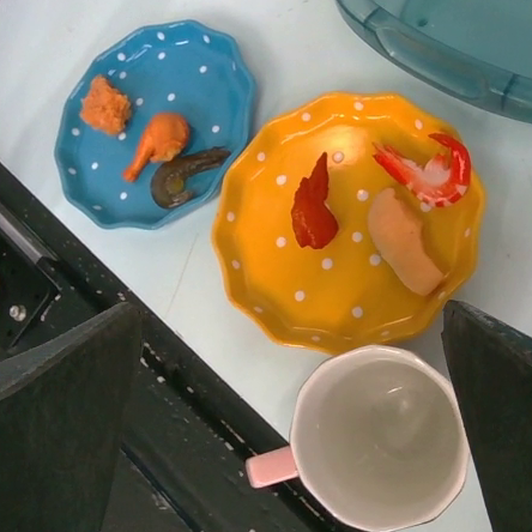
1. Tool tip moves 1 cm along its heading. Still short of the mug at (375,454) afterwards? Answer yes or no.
Yes.
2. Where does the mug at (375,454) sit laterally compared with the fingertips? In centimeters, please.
5.0 cm to the right.
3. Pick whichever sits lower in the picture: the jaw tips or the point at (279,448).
The point at (279,448).
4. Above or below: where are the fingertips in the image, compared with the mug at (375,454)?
Above.
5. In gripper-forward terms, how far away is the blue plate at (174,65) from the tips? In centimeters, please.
34.7 cm.
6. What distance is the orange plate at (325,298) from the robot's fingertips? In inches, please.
8.6 in.
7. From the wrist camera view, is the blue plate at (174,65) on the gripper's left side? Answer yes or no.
Yes.
